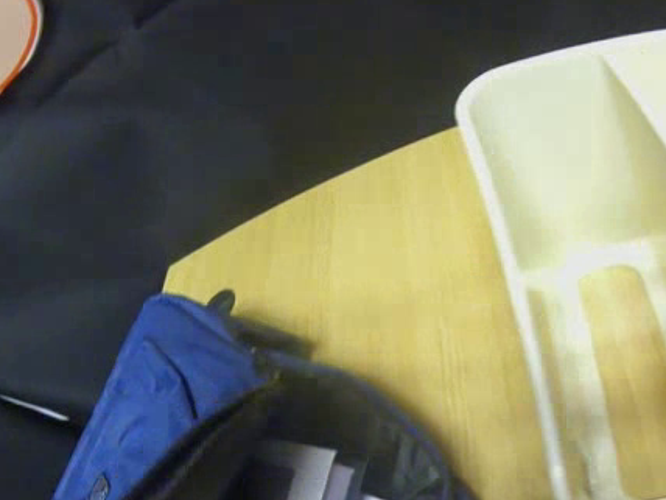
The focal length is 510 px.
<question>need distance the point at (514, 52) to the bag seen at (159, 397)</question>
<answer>46.8 centimeters</answer>
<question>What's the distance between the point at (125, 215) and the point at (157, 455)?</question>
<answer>37.7 centimeters</answer>
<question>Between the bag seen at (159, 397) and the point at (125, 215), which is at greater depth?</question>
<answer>the point at (125, 215)</answer>
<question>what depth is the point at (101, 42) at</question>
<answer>39.3 centimeters</answer>
